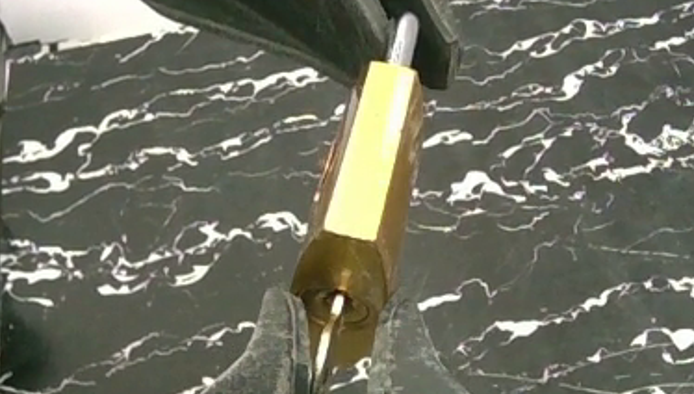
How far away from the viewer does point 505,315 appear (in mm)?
543

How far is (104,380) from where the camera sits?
1.761 feet

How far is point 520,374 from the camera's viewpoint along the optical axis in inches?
20.26

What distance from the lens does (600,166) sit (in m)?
0.62

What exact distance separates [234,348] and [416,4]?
402 mm

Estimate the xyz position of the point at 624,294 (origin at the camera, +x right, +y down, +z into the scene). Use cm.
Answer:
(19.3, 6.7, 54.5)

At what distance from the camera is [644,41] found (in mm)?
703

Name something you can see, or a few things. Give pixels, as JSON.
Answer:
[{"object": "thin key", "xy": [325, 337]}]

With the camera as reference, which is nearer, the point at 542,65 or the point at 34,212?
the point at 34,212

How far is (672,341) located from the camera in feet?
1.71

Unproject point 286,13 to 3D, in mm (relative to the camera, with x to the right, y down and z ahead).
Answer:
(-14, -43, 194)

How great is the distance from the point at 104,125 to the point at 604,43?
1.430 ft

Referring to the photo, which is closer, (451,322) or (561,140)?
(451,322)

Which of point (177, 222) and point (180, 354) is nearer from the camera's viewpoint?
point (180, 354)

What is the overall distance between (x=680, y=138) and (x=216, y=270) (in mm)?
376

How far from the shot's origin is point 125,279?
58.5 cm

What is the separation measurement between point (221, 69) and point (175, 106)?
0.06m

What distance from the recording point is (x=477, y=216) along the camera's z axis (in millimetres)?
596
